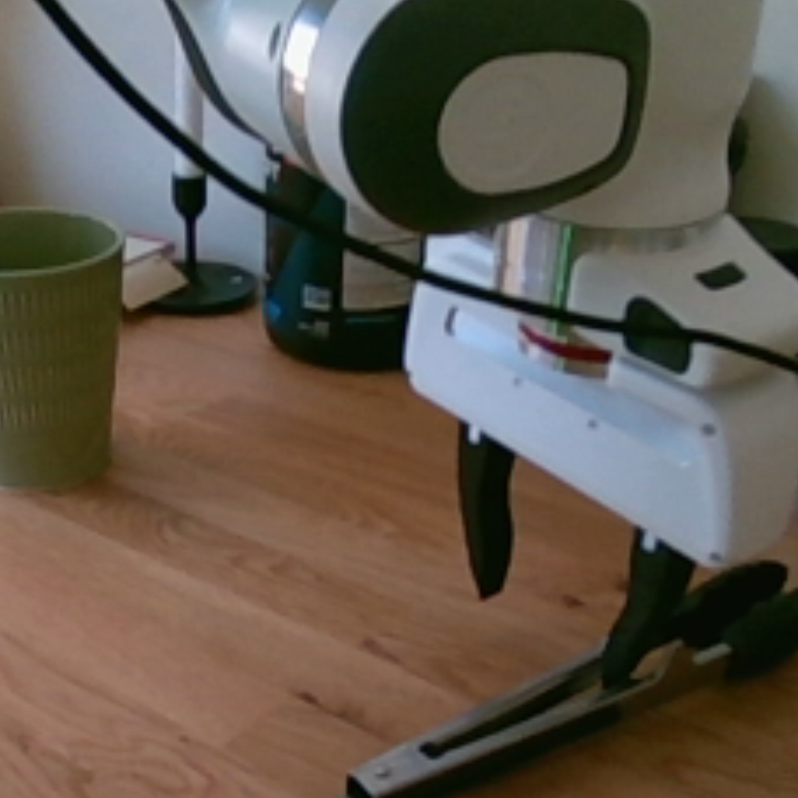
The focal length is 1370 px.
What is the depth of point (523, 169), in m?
0.451
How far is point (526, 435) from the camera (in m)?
0.601
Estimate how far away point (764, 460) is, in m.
0.510
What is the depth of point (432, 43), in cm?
42.3
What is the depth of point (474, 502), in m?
0.661
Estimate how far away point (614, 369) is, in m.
0.529
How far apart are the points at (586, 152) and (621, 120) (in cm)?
1.6
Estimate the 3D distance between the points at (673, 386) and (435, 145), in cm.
13.8
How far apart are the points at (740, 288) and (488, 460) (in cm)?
16.2
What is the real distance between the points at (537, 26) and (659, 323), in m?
0.121
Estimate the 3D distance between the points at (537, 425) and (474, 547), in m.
0.096
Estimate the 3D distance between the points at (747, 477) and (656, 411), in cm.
4.7
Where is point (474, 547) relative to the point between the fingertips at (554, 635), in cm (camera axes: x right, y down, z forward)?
-3.7, -4.2, 1.2
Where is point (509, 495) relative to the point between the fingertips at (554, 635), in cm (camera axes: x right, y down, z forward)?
-2.3, -6.7, -0.5
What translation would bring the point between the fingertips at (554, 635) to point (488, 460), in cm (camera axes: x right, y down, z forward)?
-3.5, -8.3, -2.0
